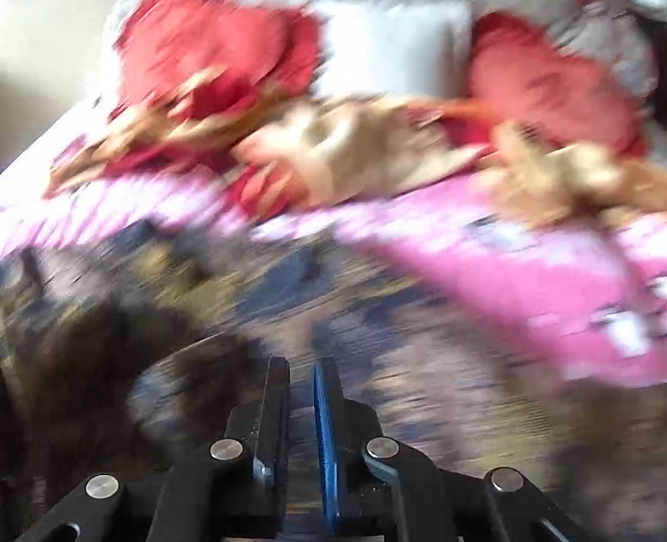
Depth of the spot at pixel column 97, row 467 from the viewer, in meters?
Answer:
It's roughly 0.173 m from the lens.
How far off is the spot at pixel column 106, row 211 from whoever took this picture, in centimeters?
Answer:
About 31.2 cm.
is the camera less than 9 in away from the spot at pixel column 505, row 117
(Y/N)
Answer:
N
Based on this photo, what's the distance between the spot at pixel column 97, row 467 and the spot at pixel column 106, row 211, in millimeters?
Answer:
It comes to 226 mm.
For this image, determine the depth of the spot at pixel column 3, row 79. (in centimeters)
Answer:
The spot at pixel column 3, row 79 sits about 99.4 cm away.
